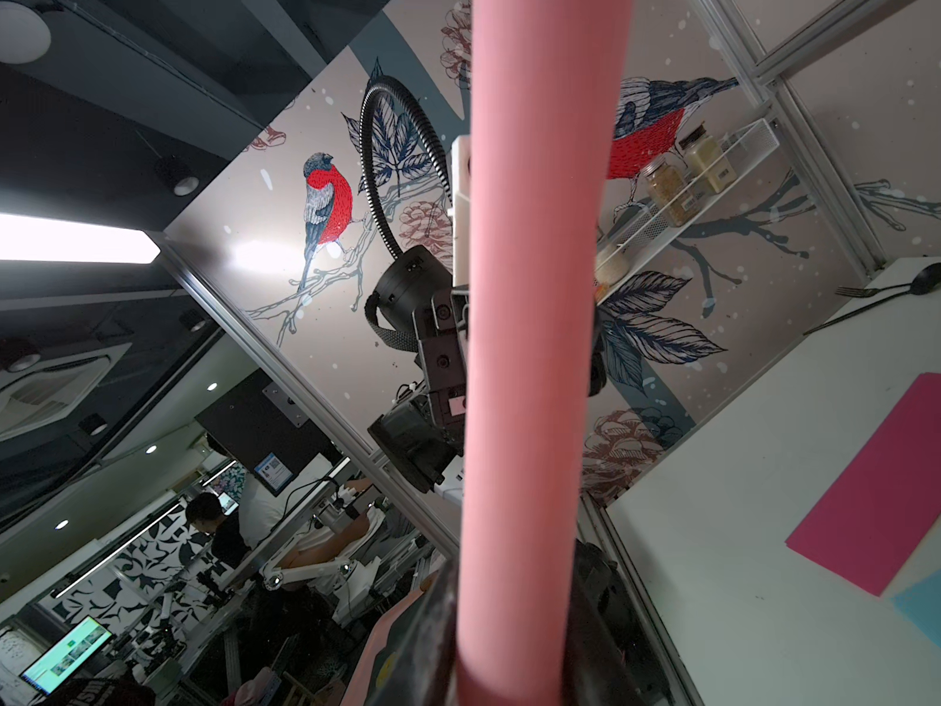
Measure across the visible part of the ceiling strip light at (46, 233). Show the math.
Real span ≈ 5.5 cm
Opposite edges: (45, 261), (47, 218)
Span in the image = √((47 − 45)² + (261 − 218)²) = 43 px
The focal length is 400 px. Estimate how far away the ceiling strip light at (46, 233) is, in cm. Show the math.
Distance = focal length × real span / span in the image = 400 × 5.5 / 43 = 51.2 cm
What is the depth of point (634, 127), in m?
0.763
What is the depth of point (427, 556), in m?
1.205
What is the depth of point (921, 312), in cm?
61.1
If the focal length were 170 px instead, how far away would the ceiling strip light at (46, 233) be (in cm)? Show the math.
Distance = focal length × real span / span in the image = 170 × 5.5 / 43 = 21.7 cm
